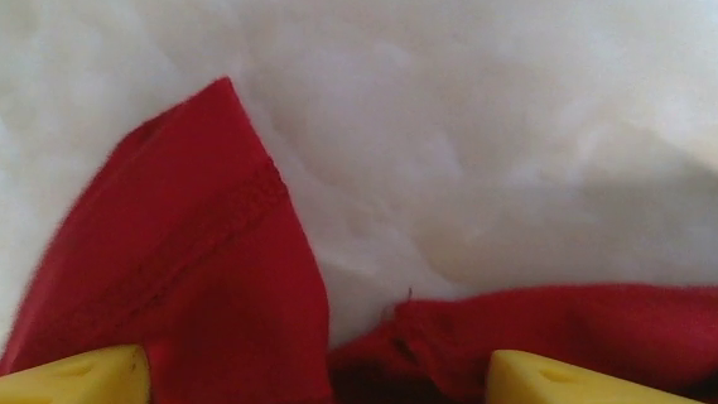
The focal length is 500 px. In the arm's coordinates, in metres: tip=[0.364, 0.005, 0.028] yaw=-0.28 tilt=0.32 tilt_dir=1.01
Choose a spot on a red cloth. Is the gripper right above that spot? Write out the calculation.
Red cloth: pixel (181, 256)
Where the gripper would land: (317, 362)
Error right in the image ≈ -0.026 m
Error up in the image ≈ 0.022 m
Image right, in the arm's axes = (cos(yaw), sin(yaw)) = (cos(-0.28), sin(-0.28)) = (0.961, -0.276)
Image up, in the arm's axes = (-sin(yaw), cos(yaw)) = (0.276, 0.961)
Move = error right × image right + error up × image up = -0.026 × (0.961, -0.276) + 0.022 × (0.276, 0.961) = (-0.019, 0.028) m
Target = tip + move = (0.364, 0.005) + (-0.019, 0.028) = (0.345, 0.033) m
Distance to move = √((-0.019)² + 0.028²) = 0.034 m
Lined up (within 0.02 m)? 0.034 ≥ 0.02, so no
